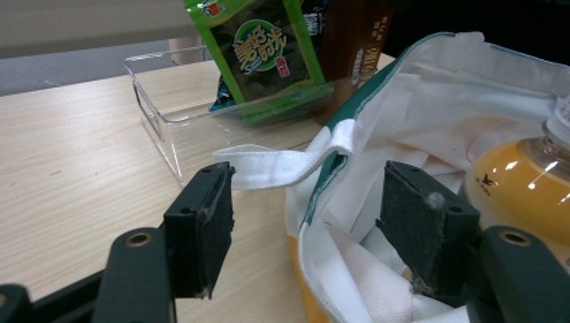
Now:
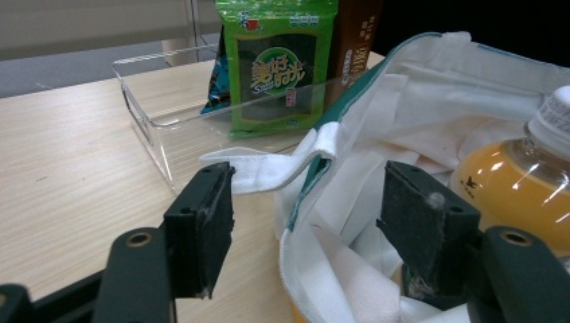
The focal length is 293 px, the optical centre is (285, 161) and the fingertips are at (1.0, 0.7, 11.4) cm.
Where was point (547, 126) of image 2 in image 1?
[566, 125]
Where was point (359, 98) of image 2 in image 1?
[374, 96]
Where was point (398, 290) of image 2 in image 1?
[409, 286]
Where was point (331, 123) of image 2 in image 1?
[347, 120]
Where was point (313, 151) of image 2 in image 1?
[331, 147]
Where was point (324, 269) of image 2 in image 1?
[338, 265]
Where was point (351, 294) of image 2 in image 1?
[364, 290]
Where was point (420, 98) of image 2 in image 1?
[431, 98]
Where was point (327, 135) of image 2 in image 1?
[343, 132]
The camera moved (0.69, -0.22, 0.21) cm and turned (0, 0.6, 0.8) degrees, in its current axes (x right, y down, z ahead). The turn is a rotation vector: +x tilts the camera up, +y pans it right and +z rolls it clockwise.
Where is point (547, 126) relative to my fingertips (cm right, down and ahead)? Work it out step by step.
Same point in image 1: (566, 125)
Lens distortion: small
With the camera's turn undone = (566, 125) rotated by (0, -0.6, -0.8) degrees = (560, 121)
Disparity in x = 560 - 547 = 13 px
Pixels from centre = 560 - 285 = 275 px
Depth = (focal length · move right - pixels from centre · move ahead) / disparity = (293 · 0.69 - 275 · 0.21) / 13 = (202.17 - 57.75) / 13 = 144.42 / 13 = 11.1 cm
Right of the camera ≈ 10.1 cm
Down from the camera ≈ -1.3 cm
From the fingertips = (right, down, depth) - fingertips = (10.1, -1.3, 11.1) - (1.0, 0.7, 11.4) = (9.1, -2.0, -0.3) cm
Between the fingers? no
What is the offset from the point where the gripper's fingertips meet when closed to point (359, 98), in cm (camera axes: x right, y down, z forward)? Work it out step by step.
Same point in image 1: (374, 96)
Lens distortion: small
With the camera's turn undone = (374, 96) rotated by (0, -0.6, -0.8) degrees = (370, 95)
Disparity in x = 370 - 359 = 11 px
Pixels from centre = 370 - 285 = 85 px
Depth = (focal length · move right - pixels from centre · move ahead) / disparity = (293 · 0.69 - 85 · 0.21) / 11 = (202.17 - 17.85) / 11 = 184.32 / 11 = 16.8 cm
Right of the camera = (x - centre x) · depth / focal length = (359 - 285) · 16.8 / 293 = 4.2 cm
Down from the camera = (y - centre y) · depth / focal length = (98 - 161) · 16.8 / 293 = -3.6 cm
From the fingertips = (right, down, depth) - fingertips = (4.2, -3.6, 16.8) - (1.0, 0.7, 11.4) = (3.2, -4.3, 5.4) cm
Between the fingers? no
